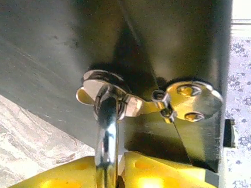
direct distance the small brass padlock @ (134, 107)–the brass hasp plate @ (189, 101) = 20 mm
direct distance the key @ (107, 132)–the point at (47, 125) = 103 mm
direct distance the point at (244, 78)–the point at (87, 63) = 750 mm
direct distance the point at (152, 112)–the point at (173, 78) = 26 mm
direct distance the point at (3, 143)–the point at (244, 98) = 710 mm
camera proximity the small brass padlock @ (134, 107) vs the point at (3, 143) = the small brass padlock @ (134, 107)
